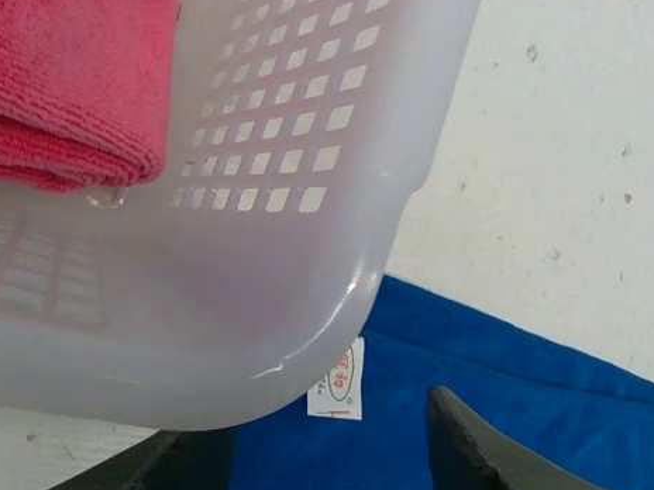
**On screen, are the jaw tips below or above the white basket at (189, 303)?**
In the photo, the jaw tips are below the white basket at (189, 303).

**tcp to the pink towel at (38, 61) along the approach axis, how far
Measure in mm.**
26 mm forward.

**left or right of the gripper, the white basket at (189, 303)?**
For the white basket at (189, 303), it's left.

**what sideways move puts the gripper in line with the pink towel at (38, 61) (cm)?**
It comes to 5.5 cm to the left.

